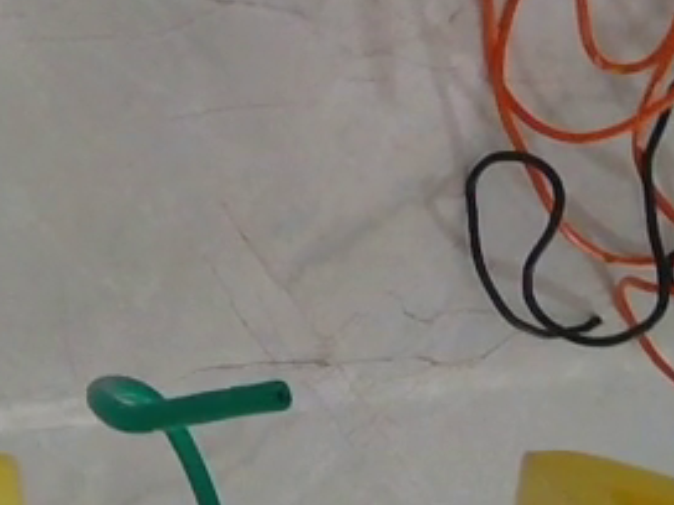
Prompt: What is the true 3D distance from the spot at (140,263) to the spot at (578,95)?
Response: The segment joining the spot at (140,263) and the spot at (578,95) has a length of 3.5 inches.

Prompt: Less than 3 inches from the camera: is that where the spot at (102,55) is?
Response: no

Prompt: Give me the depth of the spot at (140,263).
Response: Judging by eye, the spot at (140,263) is 7.1 inches from the camera.

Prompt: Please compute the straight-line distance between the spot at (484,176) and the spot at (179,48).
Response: The distance of the spot at (484,176) from the spot at (179,48) is about 2.5 inches.

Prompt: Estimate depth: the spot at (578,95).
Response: The camera is separated from the spot at (578,95) by 7.5 inches.

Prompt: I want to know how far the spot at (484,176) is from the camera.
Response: From where the picture was taken, the spot at (484,176) is about 7.4 inches away.

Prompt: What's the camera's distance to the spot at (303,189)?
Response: The distance between the lens and the spot at (303,189) is 7.2 inches.

